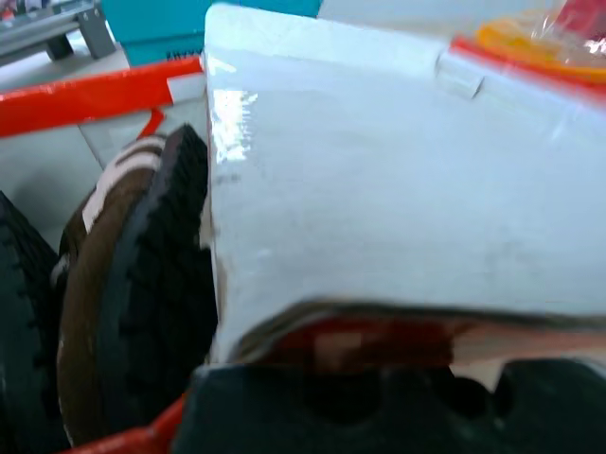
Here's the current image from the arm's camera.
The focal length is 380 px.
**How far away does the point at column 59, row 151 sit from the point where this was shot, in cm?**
Somewhere near 19.9 cm.

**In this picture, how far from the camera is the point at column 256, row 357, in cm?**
6.5 cm from the camera.

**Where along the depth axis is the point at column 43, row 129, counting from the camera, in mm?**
Roughly 189 mm.

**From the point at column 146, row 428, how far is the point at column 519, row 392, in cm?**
Looks like 6.1 cm.

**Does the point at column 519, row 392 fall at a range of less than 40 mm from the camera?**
No

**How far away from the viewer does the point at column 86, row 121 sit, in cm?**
Estimated at 19.4 cm.

